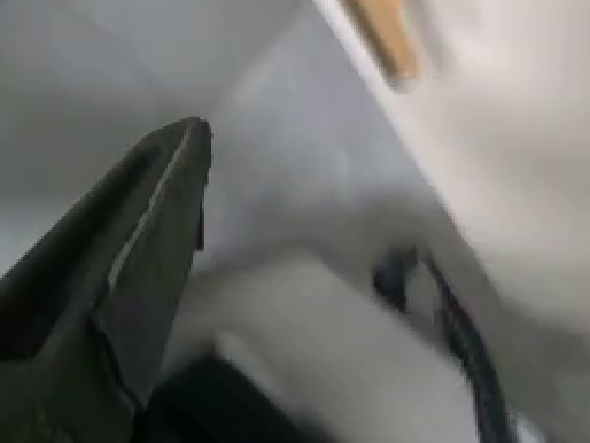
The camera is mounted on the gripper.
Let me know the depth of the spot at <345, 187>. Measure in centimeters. Close to 84.8 cm.
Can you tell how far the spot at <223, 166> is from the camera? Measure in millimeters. Maybe 924 mm.
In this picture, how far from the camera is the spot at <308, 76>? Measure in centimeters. Depth: 91.3 cm.
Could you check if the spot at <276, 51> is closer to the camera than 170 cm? Yes
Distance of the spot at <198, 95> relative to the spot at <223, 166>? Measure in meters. Approximately 0.093 m.
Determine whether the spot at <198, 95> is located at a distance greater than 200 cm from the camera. No
